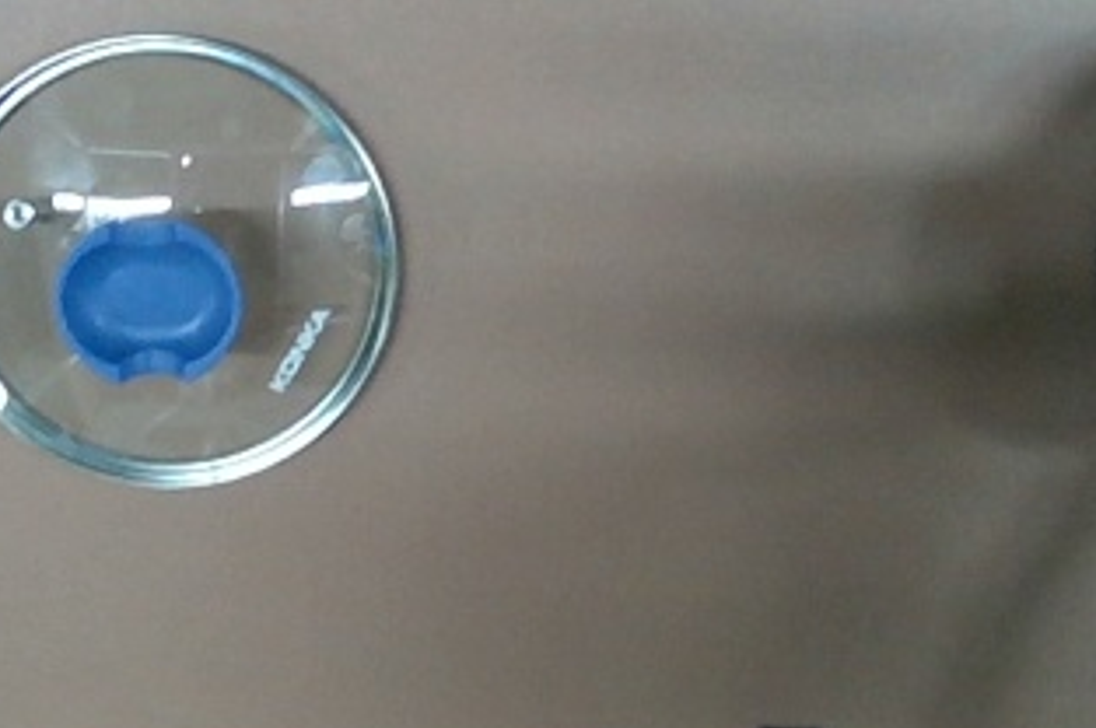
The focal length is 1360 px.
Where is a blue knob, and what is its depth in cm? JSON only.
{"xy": [145, 295], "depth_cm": 45.9}
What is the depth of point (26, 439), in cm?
52.0
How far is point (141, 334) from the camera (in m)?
0.462
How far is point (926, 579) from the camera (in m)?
0.557
